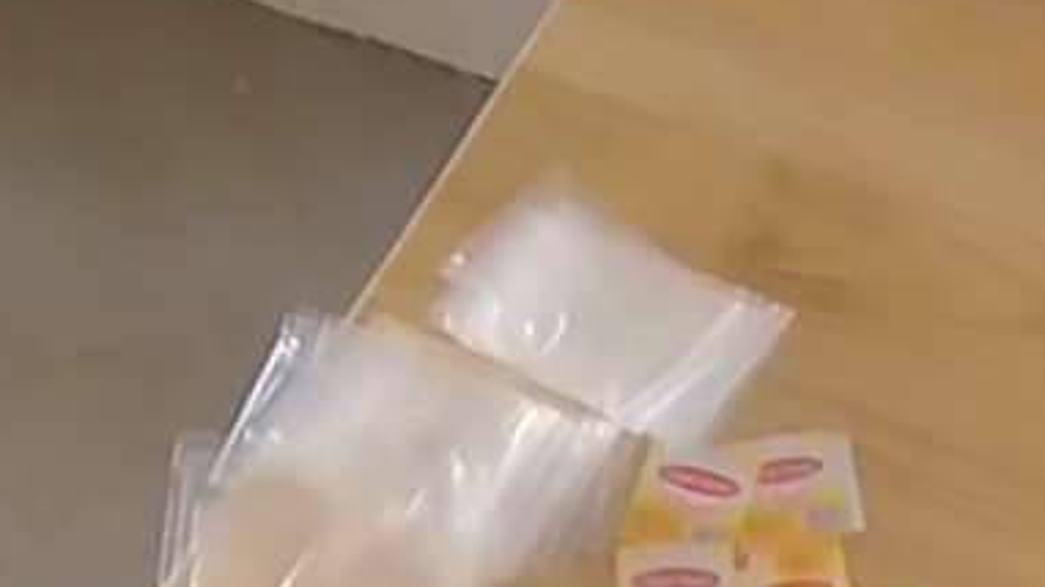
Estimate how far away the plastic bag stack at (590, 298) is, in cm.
59.8
